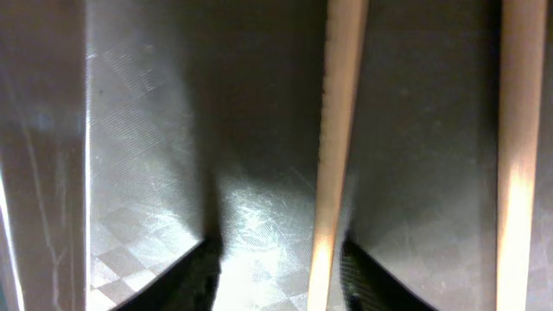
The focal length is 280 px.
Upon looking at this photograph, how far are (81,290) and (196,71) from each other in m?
0.094

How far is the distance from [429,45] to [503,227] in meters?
0.064

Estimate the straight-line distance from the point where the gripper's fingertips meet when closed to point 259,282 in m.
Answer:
0.015

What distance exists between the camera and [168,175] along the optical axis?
80 millimetres

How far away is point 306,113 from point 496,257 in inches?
3.30

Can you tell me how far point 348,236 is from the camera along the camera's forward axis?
0.089 m

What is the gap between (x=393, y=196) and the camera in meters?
0.082

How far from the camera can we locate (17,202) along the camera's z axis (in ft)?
0.251

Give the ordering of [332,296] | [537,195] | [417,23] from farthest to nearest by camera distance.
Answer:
[332,296], [537,195], [417,23]

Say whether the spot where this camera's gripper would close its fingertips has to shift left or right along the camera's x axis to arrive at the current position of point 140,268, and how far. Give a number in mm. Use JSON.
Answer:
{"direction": "left", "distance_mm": 48}

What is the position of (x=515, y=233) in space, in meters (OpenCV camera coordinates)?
(0.074, 0.024, 0.087)

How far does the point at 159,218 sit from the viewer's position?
0.087m

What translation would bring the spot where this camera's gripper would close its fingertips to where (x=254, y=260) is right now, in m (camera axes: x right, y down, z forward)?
(-0.007, 0.002, 0.000)

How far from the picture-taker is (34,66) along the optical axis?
0.207 feet

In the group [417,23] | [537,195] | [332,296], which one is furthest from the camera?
[332,296]

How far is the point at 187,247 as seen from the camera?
93 millimetres

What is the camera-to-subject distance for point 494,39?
6.3 centimetres

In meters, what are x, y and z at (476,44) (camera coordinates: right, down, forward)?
(0.045, -0.025, 0.063)

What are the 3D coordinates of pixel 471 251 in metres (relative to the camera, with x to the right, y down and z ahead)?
(0.064, 0.032, 0.093)

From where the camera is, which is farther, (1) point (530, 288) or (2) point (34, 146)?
(1) point (530, 288)

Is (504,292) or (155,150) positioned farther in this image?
(504,292)

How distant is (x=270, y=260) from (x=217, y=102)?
57 millimetres

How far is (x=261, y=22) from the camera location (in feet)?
0.200

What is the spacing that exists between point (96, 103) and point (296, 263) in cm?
7.7

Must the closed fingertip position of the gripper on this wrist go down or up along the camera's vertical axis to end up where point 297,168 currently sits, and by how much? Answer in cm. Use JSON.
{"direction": "up", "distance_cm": 3.0}

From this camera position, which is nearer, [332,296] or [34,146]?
[34,146]

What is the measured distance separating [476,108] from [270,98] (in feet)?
0.169
